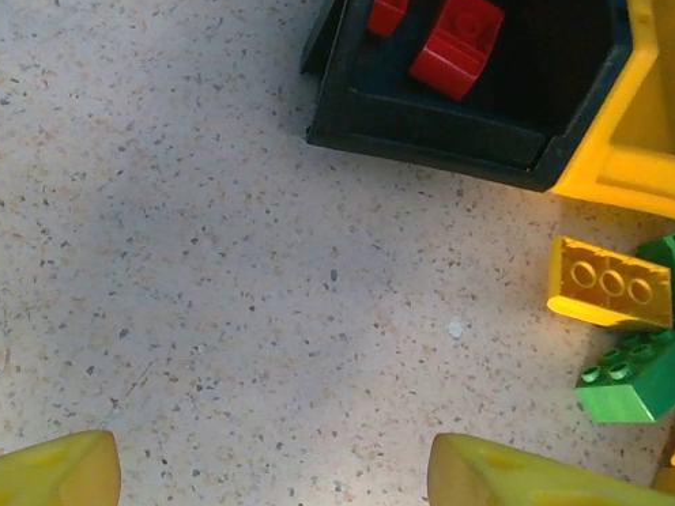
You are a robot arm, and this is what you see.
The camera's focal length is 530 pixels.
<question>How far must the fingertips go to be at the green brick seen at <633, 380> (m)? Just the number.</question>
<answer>0.208</answer>
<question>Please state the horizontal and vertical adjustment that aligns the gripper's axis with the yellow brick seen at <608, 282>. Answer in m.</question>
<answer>right: 0.162, down: 0.049</answer>
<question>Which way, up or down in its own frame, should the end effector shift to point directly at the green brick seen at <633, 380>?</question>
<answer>down</answer>
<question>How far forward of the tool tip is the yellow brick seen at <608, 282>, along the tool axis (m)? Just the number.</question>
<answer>0.159</answer>
